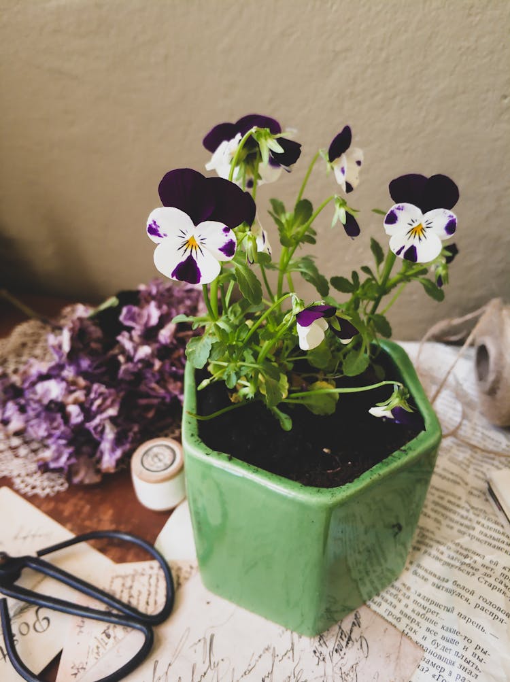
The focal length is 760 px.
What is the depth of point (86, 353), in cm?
45.8
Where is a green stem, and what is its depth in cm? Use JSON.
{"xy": [341, 389], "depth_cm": 32.1}
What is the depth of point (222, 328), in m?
0.325
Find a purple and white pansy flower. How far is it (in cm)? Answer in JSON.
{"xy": [196, 224], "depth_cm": 28.6}
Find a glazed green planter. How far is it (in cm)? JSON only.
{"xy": [304, 523], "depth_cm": 31.2}
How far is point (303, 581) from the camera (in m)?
0.338
